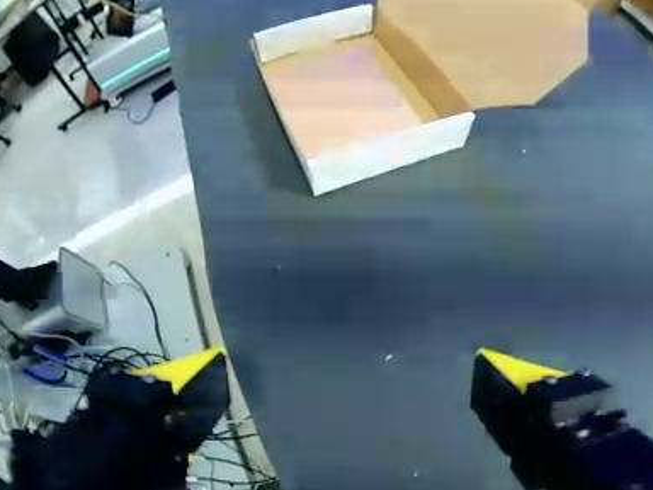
Prompt: how far away is point (456, 102) from the camera in this shot
[metres] Digits only.
Response: 0.275

Prompt: Tell me the distance between the camera and point (143, 254). [metres] Digits only.
Response: 1.056

Prompt: Find the distance between point (626, 315) and point (407, 259). [metres] Digits only.
Response: 0.200

Prompt: Hey, which is nearer the camera, point (407, 259) or point (512, 381)?
Response: point (512, 381)

